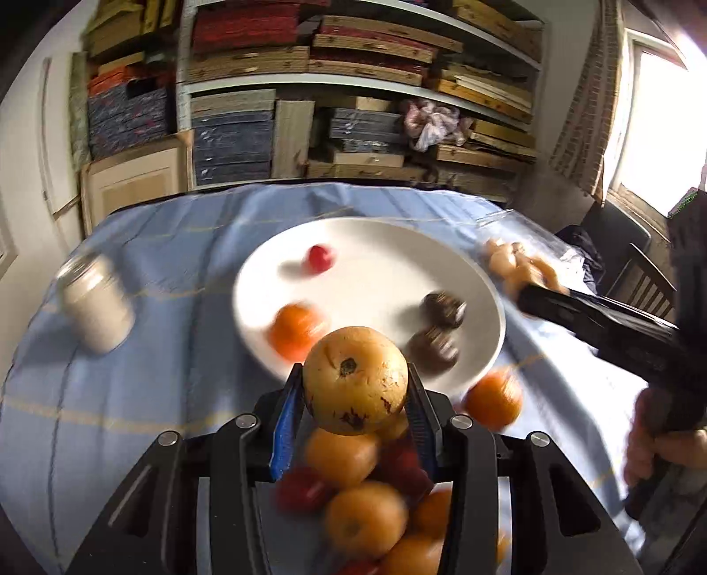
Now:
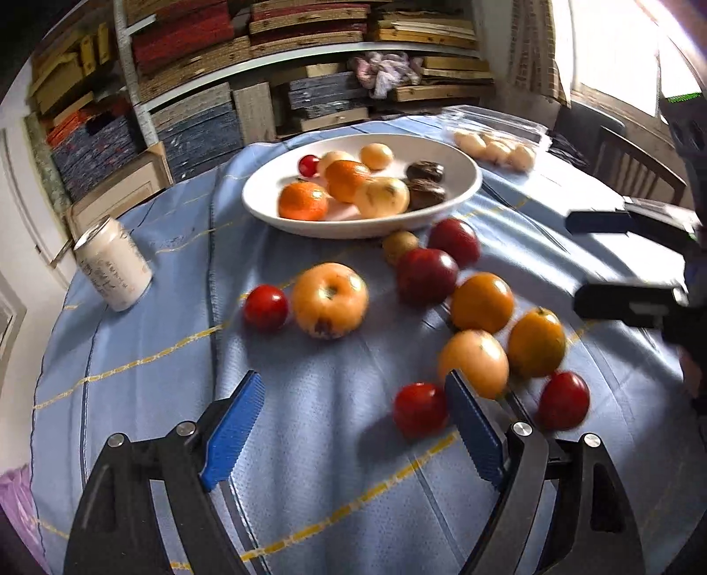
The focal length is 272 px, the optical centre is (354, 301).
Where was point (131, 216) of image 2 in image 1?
[130, 219]
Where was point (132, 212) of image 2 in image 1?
[133, 214]
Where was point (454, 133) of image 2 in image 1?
[486, 240]
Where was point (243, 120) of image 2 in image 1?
[279, 133]
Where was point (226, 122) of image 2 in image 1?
[261, 130]
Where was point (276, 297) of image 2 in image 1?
hidden
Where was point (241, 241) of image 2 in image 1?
[226, 330]
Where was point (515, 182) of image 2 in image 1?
[533, 322]
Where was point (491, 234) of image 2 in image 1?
hidden
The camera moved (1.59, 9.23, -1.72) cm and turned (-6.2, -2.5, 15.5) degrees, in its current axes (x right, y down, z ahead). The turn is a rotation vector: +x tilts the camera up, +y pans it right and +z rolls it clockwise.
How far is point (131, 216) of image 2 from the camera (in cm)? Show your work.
Match in image 1: (130, 219)
Lens distortion: too large to triangulate
Depth by eye ≈ 41.4 cm
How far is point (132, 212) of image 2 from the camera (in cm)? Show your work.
Match in image 1: (133, 214)
Lens distortion: too large to triangulate
Depth by eye ≈ 42.9 cm
